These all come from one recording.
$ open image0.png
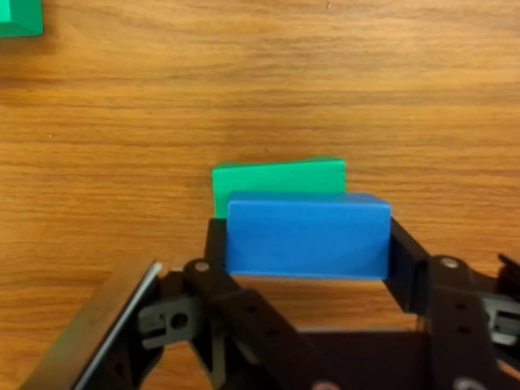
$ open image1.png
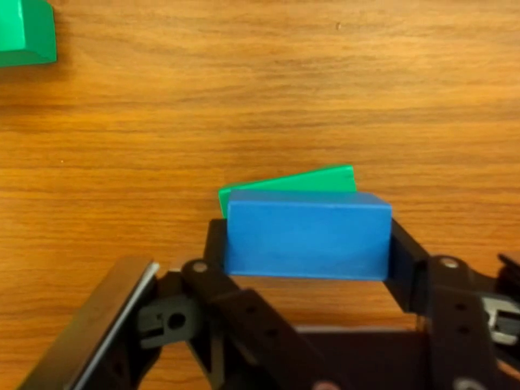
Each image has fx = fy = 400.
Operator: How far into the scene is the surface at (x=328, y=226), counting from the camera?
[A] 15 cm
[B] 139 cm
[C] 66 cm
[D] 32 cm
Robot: A
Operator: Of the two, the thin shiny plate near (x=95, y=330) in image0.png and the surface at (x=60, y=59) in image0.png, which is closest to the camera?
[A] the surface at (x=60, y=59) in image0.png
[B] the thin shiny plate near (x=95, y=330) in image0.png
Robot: B
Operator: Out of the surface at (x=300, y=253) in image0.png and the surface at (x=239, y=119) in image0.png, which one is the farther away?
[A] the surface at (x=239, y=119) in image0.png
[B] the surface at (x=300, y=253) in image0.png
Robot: A
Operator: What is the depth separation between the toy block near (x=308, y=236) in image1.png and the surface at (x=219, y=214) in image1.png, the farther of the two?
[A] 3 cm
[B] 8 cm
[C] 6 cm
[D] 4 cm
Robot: C
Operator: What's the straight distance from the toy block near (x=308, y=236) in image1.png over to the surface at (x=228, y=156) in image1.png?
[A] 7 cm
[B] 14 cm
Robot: A
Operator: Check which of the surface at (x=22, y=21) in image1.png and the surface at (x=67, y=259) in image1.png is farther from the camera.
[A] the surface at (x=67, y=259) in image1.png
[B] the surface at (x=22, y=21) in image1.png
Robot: A
